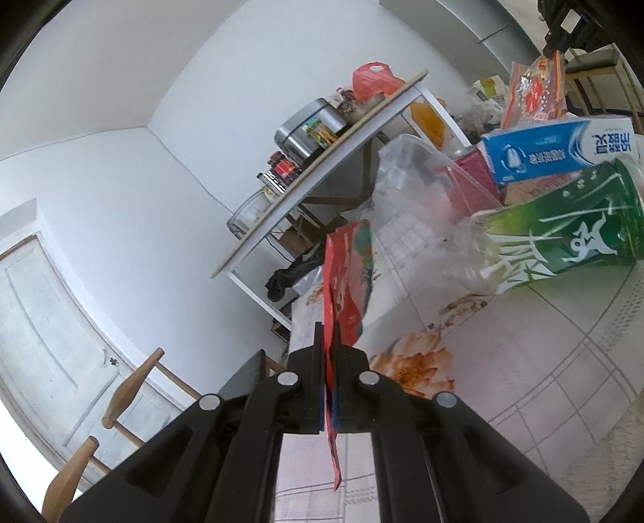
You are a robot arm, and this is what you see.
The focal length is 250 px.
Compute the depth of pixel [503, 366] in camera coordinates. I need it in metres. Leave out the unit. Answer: 0.130
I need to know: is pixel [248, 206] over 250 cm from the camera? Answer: no
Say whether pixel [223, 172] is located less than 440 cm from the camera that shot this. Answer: yes
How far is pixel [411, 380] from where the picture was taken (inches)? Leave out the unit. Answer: 7.5
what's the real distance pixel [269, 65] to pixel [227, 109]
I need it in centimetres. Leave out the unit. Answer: 57.6
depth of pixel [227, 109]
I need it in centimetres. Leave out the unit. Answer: 184.0
